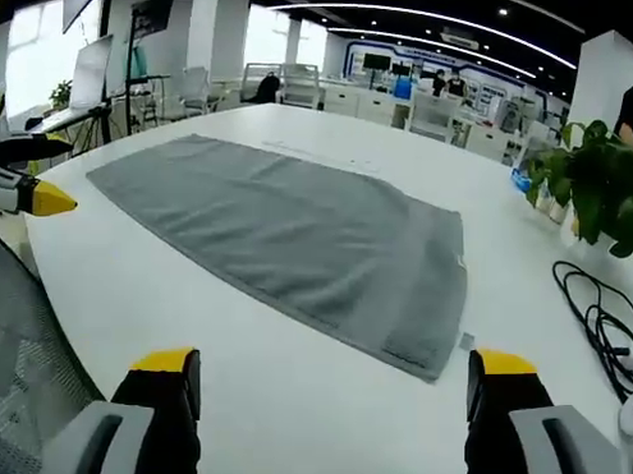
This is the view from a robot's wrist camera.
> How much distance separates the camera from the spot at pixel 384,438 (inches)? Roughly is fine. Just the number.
6
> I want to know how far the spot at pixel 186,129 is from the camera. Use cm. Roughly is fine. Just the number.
74
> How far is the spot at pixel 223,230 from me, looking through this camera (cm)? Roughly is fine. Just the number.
33
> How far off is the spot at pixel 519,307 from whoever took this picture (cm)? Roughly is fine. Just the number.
26
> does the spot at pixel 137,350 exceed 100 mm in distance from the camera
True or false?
true
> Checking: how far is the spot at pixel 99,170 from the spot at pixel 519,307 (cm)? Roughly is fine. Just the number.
82
